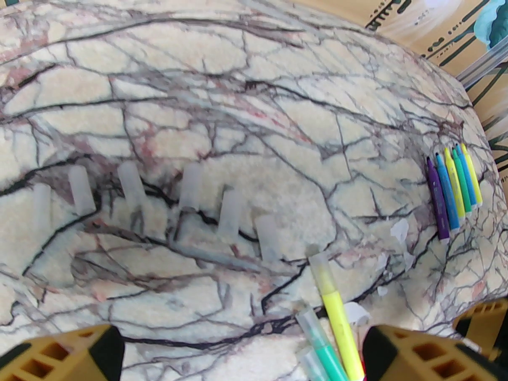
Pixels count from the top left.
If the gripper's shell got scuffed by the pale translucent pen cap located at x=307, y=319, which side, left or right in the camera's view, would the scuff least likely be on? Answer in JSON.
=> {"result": "left"}
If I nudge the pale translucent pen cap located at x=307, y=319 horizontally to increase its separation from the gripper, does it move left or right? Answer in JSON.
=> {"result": "right"}
